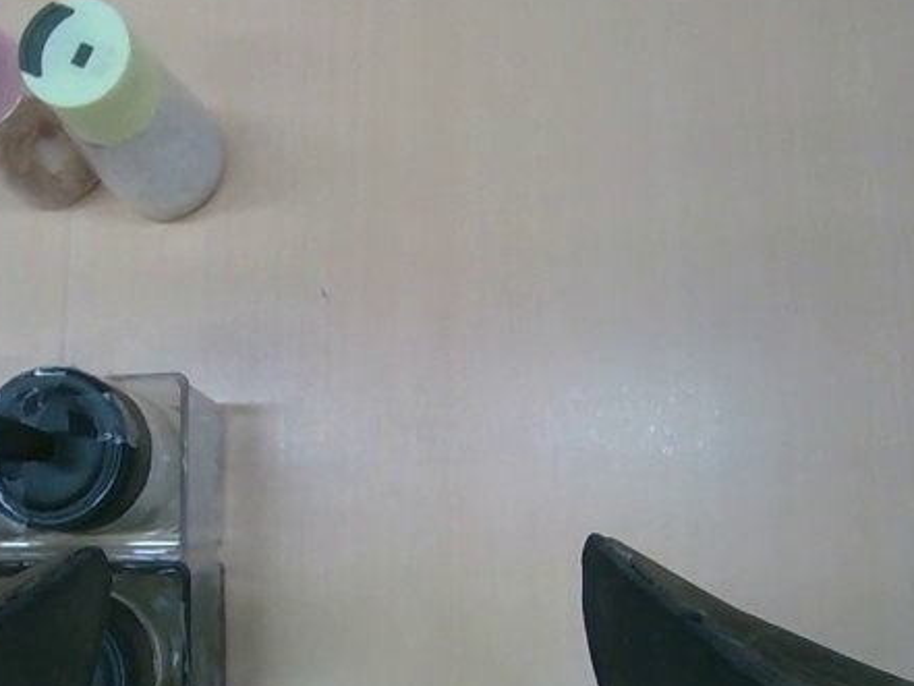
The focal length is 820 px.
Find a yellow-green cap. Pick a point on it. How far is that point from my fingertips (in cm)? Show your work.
Where the fingertips would meet: at (342, 561), depth ~ 14.9 cm
Yellow-green cap: at (83, 65), depth ~ 31.8 cm
Forward = object depth - fingertip depth = 31.8 - 14.9 = 16.9 cm
Right of the fingertips ~ -10.7 cm
Down from the fingertips ~ -17.2 cm
Total distance = sqrt(forward**2 + right**2 + down**2) = sqrt(16.9**2 + (-10.7)**2 + (-17.2)**2) = 26.4 cm
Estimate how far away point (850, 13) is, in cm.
39.4
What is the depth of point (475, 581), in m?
0.39
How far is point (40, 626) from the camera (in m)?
0.12
